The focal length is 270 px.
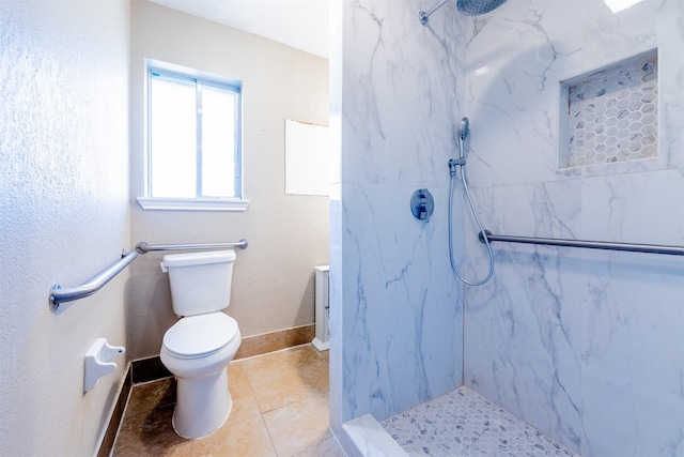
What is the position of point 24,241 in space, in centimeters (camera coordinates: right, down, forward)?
(-70, 3, 59)

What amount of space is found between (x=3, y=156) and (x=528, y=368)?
191 centimetres

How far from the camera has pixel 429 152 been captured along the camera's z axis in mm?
1428

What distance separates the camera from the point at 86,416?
93 cm

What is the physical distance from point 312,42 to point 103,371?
2322mm

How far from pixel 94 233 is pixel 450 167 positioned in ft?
5.48

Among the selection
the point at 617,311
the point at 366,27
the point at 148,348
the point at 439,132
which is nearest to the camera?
the point at 617,311

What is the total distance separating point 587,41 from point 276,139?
5.91 ft

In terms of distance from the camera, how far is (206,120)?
2006mm

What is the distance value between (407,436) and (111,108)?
2051 mm

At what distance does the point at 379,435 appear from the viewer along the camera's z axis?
1.16 m

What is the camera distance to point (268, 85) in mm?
2041

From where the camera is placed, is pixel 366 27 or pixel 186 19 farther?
pixel 186 19

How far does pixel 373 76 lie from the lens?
125cm

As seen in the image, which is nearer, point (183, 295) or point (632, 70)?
point (632, 70)

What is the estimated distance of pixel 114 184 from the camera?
131 centimetres

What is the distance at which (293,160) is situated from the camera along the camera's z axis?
7.02 feet

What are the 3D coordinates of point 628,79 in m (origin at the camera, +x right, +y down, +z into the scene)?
(1.11, -0.58, 1.03)

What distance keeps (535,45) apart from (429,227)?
963 mm

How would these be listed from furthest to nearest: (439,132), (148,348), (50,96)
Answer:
(148,348) > (439,132) > (50,96)

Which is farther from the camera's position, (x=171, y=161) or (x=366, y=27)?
(x=171, y=161)

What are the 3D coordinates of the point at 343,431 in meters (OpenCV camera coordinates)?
(0.01, 0.91, 1.20)

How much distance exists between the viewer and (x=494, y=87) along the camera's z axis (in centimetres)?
140
